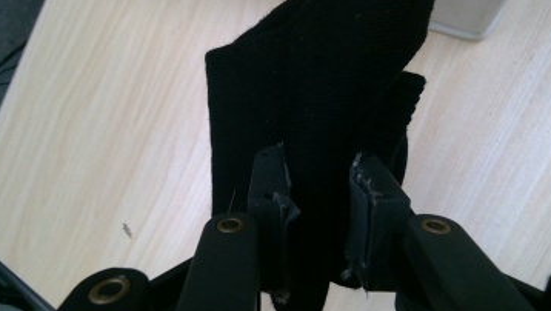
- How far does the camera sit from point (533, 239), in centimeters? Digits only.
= 21.5
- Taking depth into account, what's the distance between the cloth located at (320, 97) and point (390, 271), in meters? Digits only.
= 0.046
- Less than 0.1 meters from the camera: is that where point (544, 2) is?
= No.
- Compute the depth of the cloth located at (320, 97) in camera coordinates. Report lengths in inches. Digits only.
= 3.4
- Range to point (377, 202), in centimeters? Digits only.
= 7.5
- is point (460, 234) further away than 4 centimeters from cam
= Yes.
